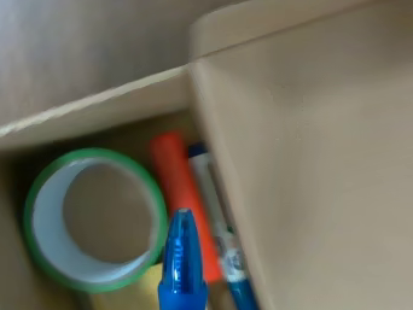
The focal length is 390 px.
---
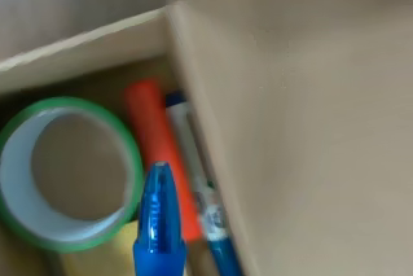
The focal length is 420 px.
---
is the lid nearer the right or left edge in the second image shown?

Right.

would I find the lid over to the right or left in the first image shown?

Right.

